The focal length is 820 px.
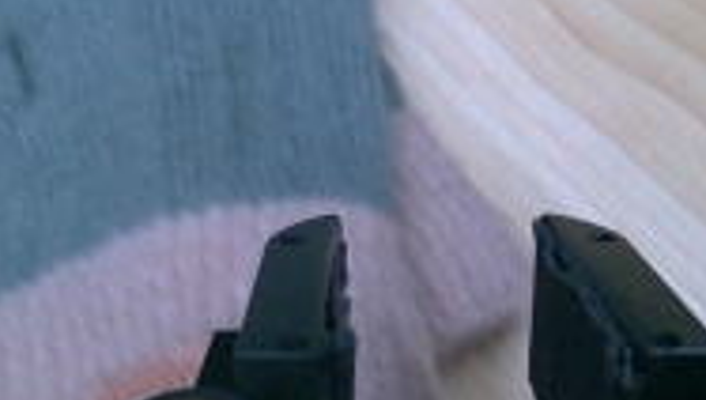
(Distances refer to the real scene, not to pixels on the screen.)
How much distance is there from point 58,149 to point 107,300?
3.6 centimetres

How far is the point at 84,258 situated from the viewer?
0.510ft

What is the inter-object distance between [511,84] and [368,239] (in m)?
0.060

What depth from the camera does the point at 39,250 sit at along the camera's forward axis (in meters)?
0.158

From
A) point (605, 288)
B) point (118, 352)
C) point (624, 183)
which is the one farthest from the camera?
point (624, 183)

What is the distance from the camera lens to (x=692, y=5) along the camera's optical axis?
7.87 inches

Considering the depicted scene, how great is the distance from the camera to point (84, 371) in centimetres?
14.1

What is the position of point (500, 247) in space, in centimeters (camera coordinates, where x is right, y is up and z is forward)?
(2.9, -1.0, 16.3)

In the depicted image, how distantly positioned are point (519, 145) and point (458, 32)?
1.28 inches

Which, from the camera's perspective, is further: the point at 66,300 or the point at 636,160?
the point at 636,160

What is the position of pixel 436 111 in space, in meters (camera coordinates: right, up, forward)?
(0.019, 0.020, 0.188)

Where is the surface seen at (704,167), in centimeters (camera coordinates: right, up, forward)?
(7.9, 0.7, 18.3)

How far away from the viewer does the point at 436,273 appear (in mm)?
159

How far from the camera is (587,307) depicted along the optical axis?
0.271 feet

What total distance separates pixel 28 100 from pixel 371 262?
8.1 centimetres

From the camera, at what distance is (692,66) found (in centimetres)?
19.3

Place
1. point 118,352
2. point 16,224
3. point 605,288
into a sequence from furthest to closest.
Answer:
point 16,224 → point 118,352 → point 605,288

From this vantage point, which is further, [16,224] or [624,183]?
[624,183]

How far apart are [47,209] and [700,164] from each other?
0.140m

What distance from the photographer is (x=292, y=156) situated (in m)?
0.163

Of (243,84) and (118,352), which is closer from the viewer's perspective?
(118,352)

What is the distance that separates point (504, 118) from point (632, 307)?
11.3 centimetres

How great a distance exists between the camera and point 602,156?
0.184 metres
